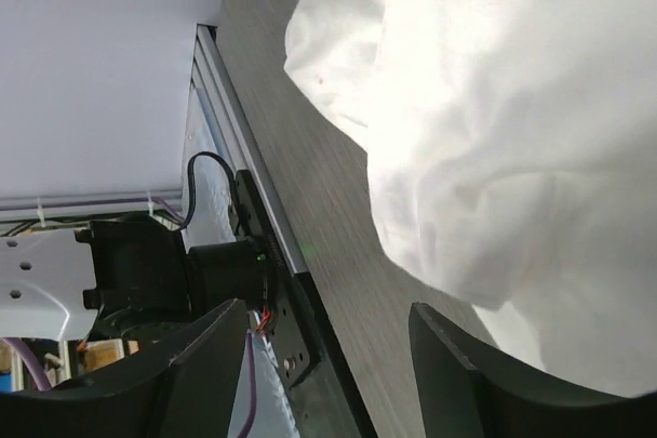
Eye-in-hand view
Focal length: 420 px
depth of the cloth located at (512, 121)	14.6 cm
the cloth side-to-side offset from the fingertips	right 6.5 cm
